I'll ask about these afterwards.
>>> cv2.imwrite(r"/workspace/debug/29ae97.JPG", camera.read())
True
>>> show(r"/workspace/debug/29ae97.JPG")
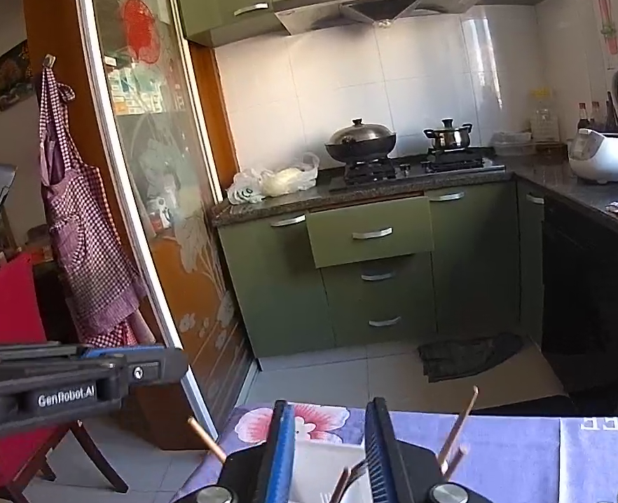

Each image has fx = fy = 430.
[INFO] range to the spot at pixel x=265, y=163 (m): 2.2
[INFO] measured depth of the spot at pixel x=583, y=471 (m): 0.3
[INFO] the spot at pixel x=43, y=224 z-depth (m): 2.5
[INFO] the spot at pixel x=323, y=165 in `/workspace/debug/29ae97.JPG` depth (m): 2.2
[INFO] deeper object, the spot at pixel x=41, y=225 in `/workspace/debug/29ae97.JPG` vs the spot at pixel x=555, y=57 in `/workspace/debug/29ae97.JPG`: spot at pixel x=41, y=225 in `/workspace/debug/29ae97.JPG`
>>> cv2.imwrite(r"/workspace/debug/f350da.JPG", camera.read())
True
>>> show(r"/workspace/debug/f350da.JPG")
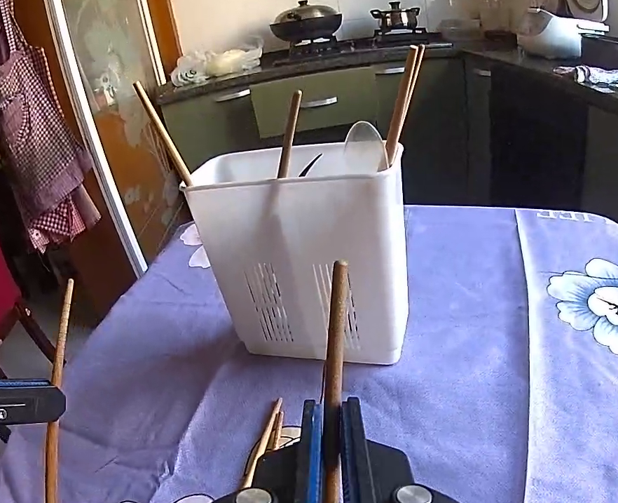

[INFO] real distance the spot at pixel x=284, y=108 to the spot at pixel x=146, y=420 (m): 1.5
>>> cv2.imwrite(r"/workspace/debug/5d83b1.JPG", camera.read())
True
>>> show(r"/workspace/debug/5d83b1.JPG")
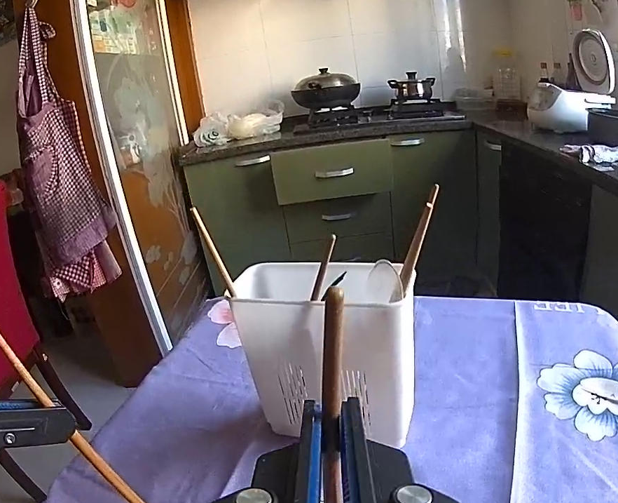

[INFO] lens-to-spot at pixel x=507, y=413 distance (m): 0.4
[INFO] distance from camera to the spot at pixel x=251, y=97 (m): 2.2
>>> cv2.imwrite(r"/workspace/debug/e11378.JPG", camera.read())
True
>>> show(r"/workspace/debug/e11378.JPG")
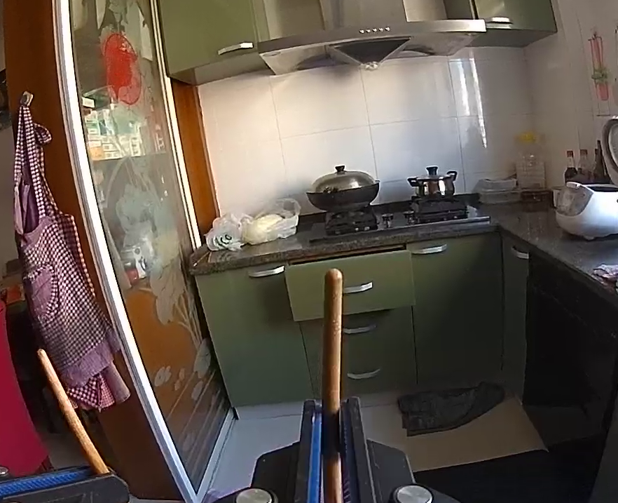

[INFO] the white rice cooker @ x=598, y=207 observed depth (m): 1.1
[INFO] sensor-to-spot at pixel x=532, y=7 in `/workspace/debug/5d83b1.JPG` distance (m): 1.7
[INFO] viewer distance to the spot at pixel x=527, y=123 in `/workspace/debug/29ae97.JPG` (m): 2.0
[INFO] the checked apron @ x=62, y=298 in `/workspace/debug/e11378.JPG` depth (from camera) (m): 1.1
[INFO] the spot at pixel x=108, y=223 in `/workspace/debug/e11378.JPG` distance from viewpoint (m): 1.2
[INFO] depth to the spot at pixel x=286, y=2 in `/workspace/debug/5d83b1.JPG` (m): 2.0
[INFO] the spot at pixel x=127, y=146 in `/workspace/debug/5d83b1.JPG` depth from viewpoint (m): 1.4
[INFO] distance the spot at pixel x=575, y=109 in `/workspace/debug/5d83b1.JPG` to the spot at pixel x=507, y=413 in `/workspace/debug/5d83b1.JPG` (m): 1.3
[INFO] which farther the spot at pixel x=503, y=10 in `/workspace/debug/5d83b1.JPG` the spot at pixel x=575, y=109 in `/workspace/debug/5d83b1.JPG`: spot at pixel x=503, y=10 in `/workspace/debug/5d83b1.JPG`
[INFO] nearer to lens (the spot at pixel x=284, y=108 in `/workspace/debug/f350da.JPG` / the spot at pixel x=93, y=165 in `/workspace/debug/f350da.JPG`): spot at pixel x=93, y=165 in `/workspace/debug/f350da.JPG`
